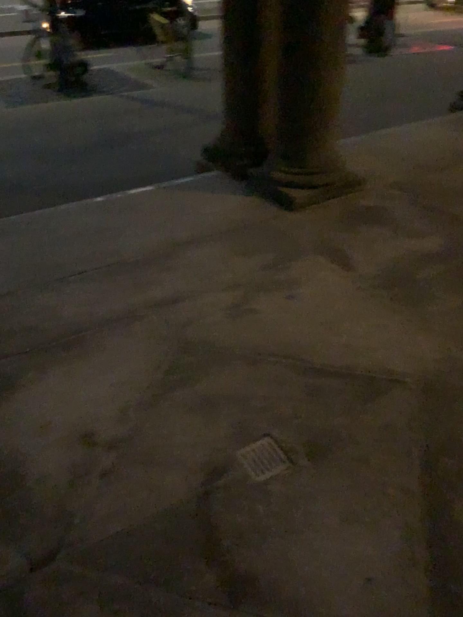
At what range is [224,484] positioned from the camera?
1.63 meters

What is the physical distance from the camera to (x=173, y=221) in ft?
10.5

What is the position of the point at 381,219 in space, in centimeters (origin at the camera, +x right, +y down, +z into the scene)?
(93, -51, 314)

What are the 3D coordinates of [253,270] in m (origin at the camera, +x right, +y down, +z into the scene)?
(0.12, -0.17, 2.69)

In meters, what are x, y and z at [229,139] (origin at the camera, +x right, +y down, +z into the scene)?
(-0.01, -1.22, 3.86)

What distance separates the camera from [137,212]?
3.35m

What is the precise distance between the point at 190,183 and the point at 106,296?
155 centimetres

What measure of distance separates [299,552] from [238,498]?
24 cm

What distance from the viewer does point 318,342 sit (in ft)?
7.18

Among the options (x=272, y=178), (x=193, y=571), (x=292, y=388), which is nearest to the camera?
(x=193, y=571)

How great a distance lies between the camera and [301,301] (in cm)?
244

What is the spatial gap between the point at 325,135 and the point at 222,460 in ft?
7.49

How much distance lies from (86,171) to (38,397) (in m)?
2.96

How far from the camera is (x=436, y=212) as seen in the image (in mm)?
3199

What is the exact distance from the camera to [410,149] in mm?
4207

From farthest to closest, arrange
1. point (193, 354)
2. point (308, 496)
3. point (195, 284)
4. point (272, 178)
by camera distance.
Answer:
point (272, 178), point (195, 284), point (193, 354), point (308, 496)

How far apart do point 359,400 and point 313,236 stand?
1.31 meters

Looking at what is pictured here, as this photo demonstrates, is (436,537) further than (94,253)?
No

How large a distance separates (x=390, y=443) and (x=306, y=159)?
2056mm

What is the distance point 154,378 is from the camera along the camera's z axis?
2035mm

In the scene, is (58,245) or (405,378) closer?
(405,378)

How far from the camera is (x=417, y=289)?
2504 millimetres

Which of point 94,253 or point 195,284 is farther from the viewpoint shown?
point 94,253
